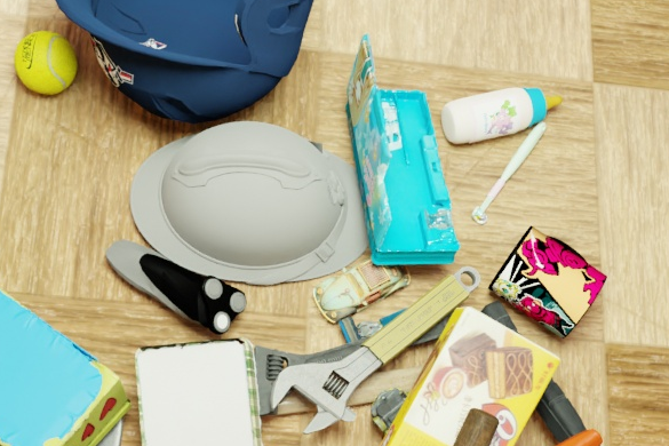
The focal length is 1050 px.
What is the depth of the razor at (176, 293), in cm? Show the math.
Opposite edges: (106, 250), (237, 315)
Physical span across the line of sight ≈ 15.2 cm
Apparent span = sqrt((237 - 106)^2 + (315 - 250)^2) = 146 px
Depth = focal length * physical span / apparent span = 1050 * 15.2 / 146 = 109.3 cm
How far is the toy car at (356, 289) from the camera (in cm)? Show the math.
Opposite edges: (319, 311), (402, 268)
Physical span across the line of sight ≈ 9.9 cm
Apparent span = sqrt((402 - 319)^2 + (311 - 268)^2) = 93 px
Depth = focal length * physical span / apparent span = 1050 * 9.9 / 93 = 111.8 cm
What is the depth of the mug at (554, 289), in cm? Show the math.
Opposite edges: (509, 254), (589, 307)
Physical span across the line of sight ≈ 10.5 cm
Apparent span = sqrt((589 - 509)^2 + (307 - 254)^2) = 96 px
Depth = focal length * physical span / apparent span = 1050 * 10.5 / 96 = 114.8 cm
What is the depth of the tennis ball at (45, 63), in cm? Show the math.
Opposite edges: (45, 30), (45, 96)
Physical span across the line of sight ≈ 7.1 cm
Apparent span = 96 - 30 = 66 px
Depth = focal length * physical span / apparent span = 1050 * 7.1 / 66 = 113.0 cm
